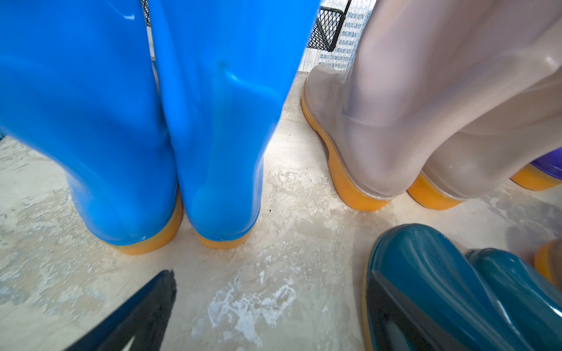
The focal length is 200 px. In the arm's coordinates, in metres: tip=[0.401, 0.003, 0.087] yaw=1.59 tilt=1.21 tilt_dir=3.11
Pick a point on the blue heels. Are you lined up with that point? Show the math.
Blue heels: at (170, 212)
Spot straight below the gripper: (260, 310)
Gap right in the picture ≈ -0.073 m
Gap up in the picture ≈ 0.051 m
Picture right, in the arm's axes = (cos(yaw), sin(yaw)) = (cos(1.59), sin(1.59)) = (-0.019, 1.000)
Picture up, in the arm's axes = (-sin(yaw), cos(yaw)) = (-1.000, -0.019)
Move = gap right × picture right + gap up × picture up = -0.073 × (-0.019, 1.000) + 0.051 × (-1.000, -0.019) = (-0.050, -0.074) m
Goal = tip + move = (0.401, 0.003) + (-0.050, -0.074) = (0.351, -0.071) m
Distance to move = √((-0.050)² + (-0.074)²) = 0.089 m
Lined up (within 0.02 m)? 0.089 ≥ 0.02, so no
